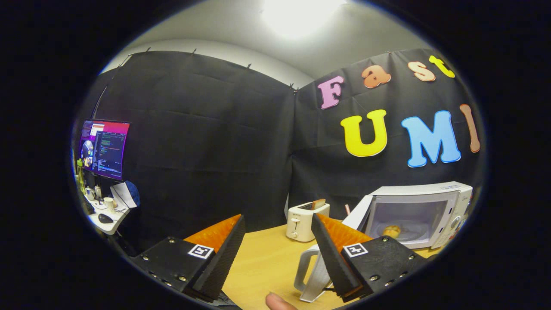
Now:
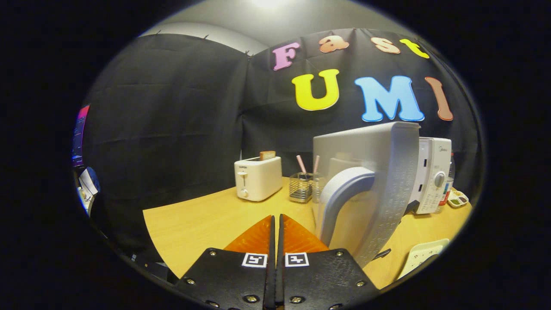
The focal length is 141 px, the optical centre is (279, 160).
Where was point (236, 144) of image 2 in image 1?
[284, 185]
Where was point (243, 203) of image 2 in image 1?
[291, 242]
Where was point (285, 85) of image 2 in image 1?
[333, 126]
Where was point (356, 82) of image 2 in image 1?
[403, 123]
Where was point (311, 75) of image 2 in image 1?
[360, 117]
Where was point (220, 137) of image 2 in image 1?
[270, 176]
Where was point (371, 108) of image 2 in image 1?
[417, 153]
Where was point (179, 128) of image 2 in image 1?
[231, 165]
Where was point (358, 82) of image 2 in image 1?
[405, 123]
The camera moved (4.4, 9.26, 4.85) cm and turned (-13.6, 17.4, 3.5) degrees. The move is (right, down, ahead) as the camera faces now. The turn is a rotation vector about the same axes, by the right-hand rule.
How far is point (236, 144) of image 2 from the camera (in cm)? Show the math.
Same point in image 1: (284, 185)
Lens distortion: small
With the camera's turn undone = (284, 185) rotated by (13.6, -17.4, -3.5) degrees = (241, 152)
Shift in y = 152 - 144 = 8 px, too small to triangulate
Depth by eye ≈ 100.0 cm
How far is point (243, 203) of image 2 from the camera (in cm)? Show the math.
Same point in image 1: (291, 242)
Lens distortion: too large to triangulate
Depth by eye ≈ 49.3 cm
